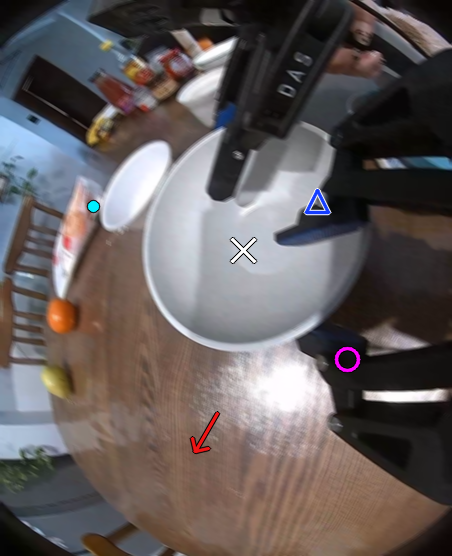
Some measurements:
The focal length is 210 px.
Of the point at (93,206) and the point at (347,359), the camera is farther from the point at (93,206).
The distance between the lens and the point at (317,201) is 3.1 in.
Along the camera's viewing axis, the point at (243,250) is 6.5 in out.
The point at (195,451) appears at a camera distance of 6.0 in.
